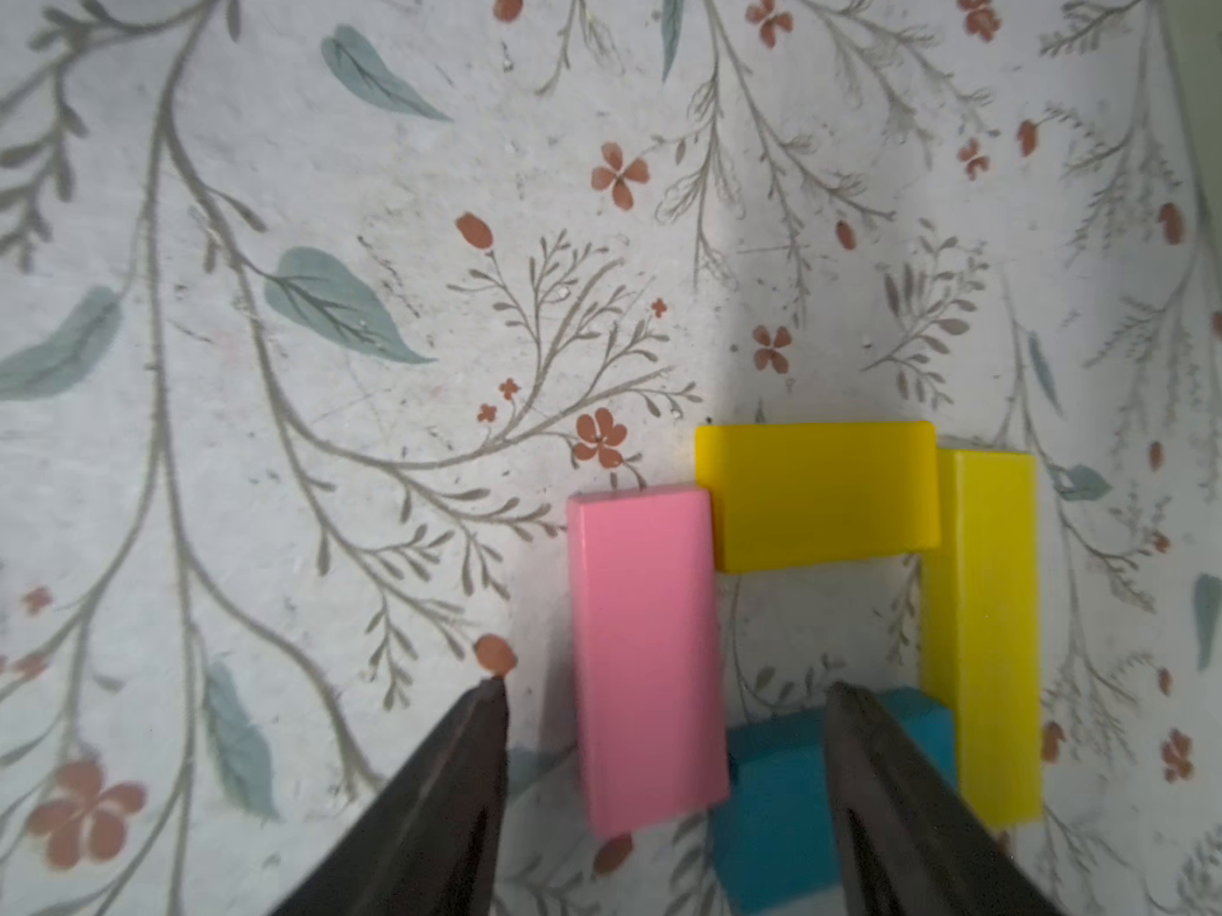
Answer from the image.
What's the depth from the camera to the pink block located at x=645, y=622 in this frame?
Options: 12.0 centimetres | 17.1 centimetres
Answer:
12.0 centimetres
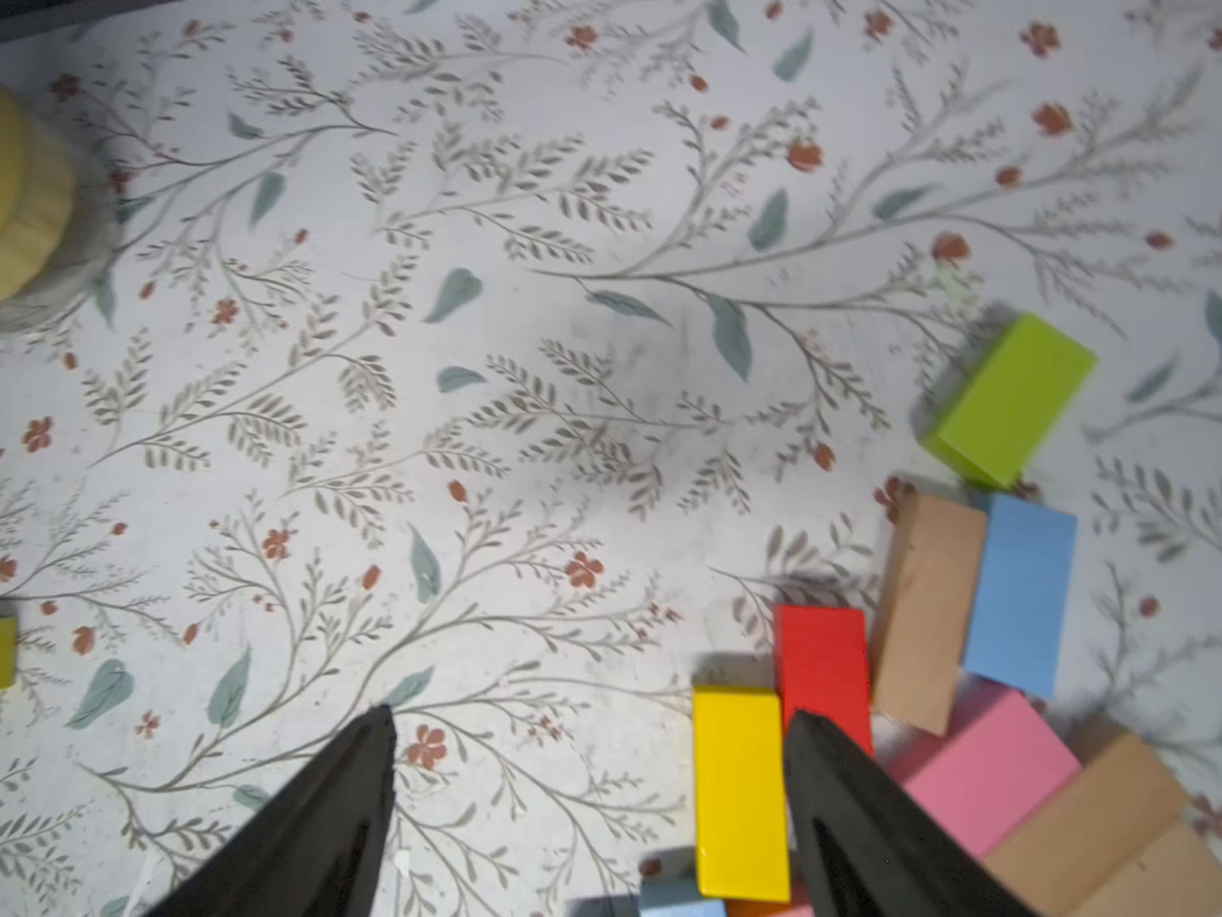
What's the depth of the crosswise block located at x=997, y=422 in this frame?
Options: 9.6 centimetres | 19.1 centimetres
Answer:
19.1 centimetres
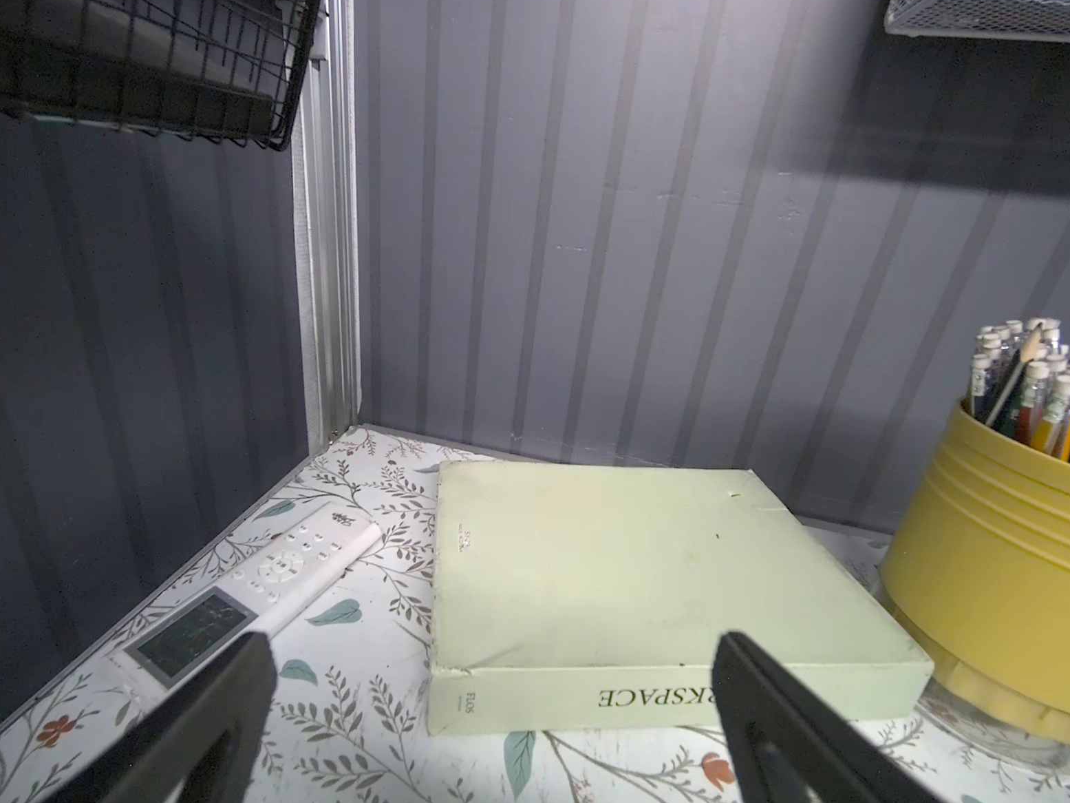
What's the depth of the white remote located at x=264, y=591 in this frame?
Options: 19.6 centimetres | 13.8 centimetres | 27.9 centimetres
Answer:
27.9 centimetres
